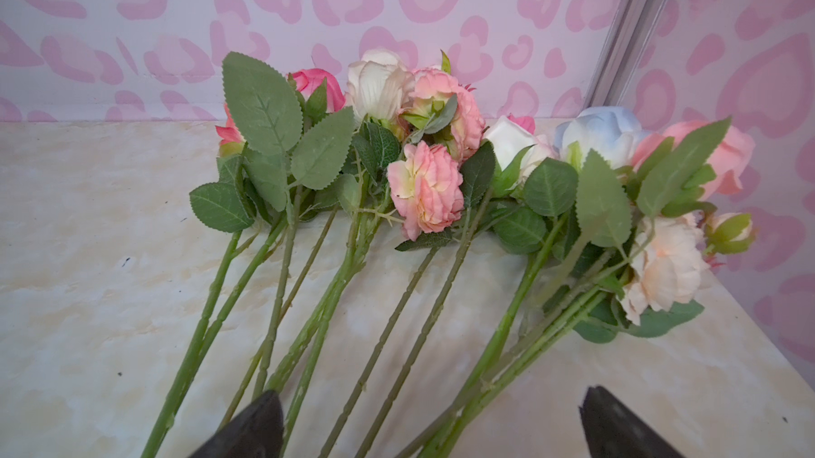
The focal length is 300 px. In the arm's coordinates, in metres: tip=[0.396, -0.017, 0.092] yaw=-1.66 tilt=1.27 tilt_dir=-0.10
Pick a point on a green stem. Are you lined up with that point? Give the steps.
Green stem: at (185, 373)
Going straight down, the gripper lands at: (426, 454)
Error right in the picture ≈ -0.120 m
Error up in the picture ≈ 0.032 m
Picture right, in the arm's axes = (cos(yaw), sin(yaw)) = (cos(-1.66), sin(-1.66)) = (-0.089, -0.996)
Picture up, in the arm's axes = (-sin(yaw), cos(yaw)) = (0.996, -0.089)
Move = error right · picture right + error up · picture up = -0.120 · (-0.089, -0.996) + 0.032 · (0.996, -0.089) = (0.043, 0.117) m
Target = tip + move = (0.396, -0.017) + (0.043, 0.117) = (0.439, 0.100) m
Distance to move = √(0.043² + 0.117²) = 0.125 m
Lined up (within 0.02 m)? 0.125 ≥ 0.02, so no
